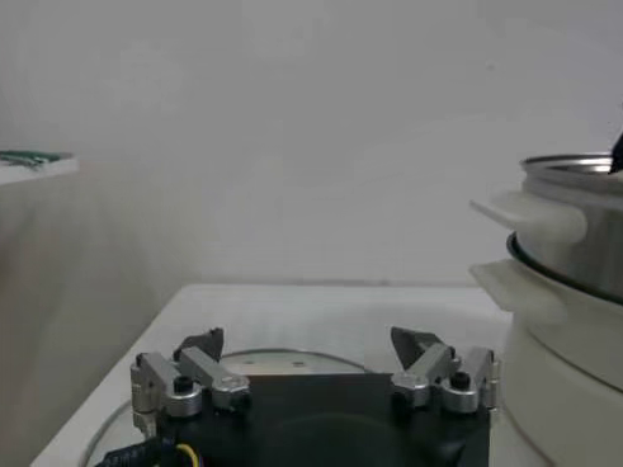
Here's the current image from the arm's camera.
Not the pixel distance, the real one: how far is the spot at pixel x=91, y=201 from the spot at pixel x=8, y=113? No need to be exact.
0.19 meters
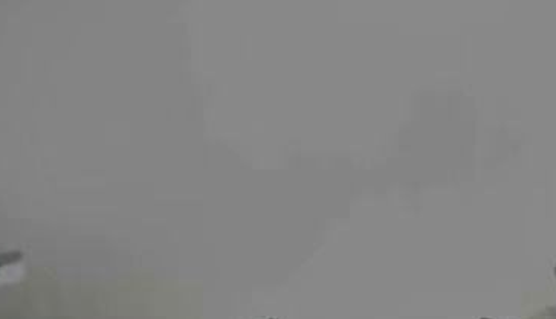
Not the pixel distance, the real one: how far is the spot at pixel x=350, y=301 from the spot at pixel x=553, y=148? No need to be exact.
0.31 meters
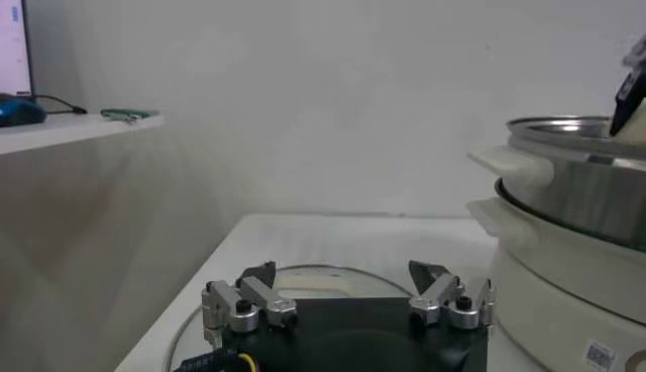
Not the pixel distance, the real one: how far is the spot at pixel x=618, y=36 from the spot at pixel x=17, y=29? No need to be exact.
1.06 meters
